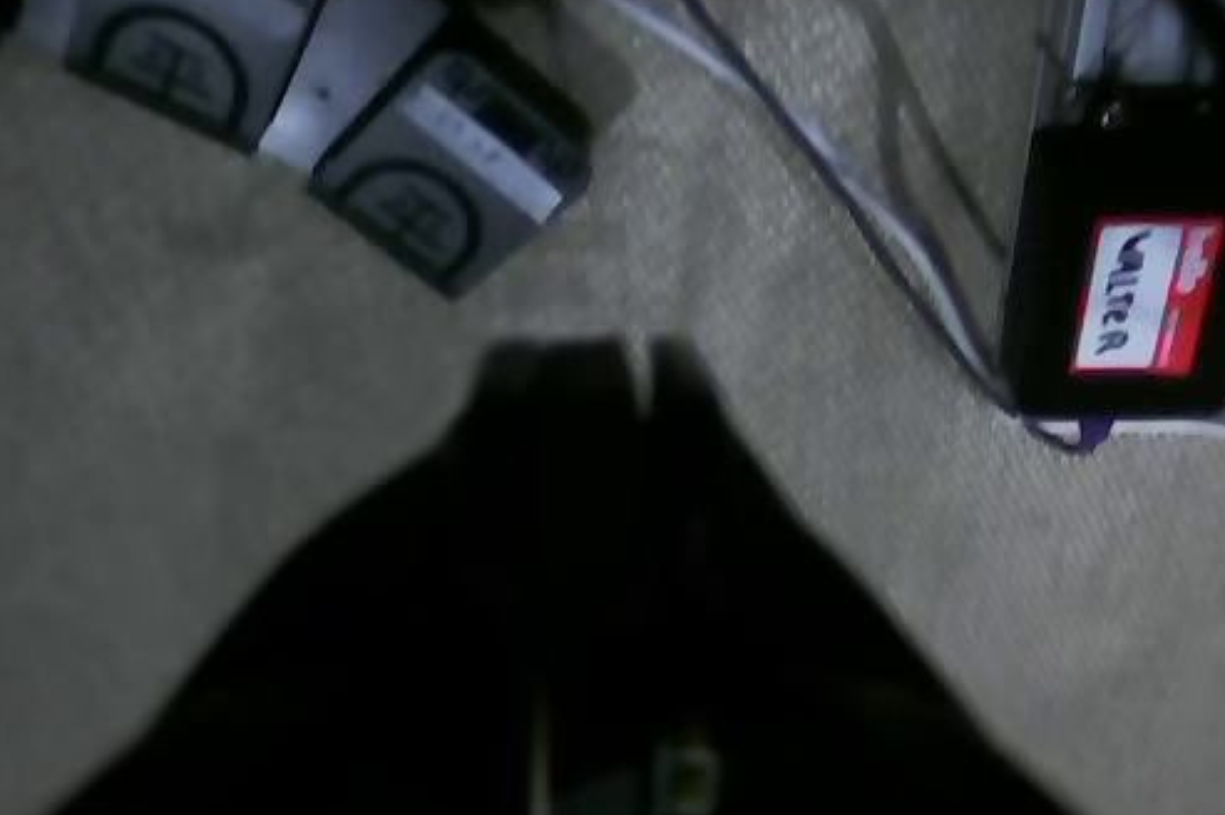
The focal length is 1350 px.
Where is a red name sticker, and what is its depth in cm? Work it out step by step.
Pixel: (1159, 254)
Edges: (1133, 374), (1162, 220)
Size in pixels = √((1162 − 1133)² + (374 − 220)²) = 157 px
Real size ≈ 6.5 cm
Depth = focal length × real size ÷ size in pixels = 1350 × 6.5 ÷ 157 = 55.9 cm
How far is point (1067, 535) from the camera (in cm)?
67.2
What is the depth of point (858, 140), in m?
0.558
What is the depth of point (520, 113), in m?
0.531
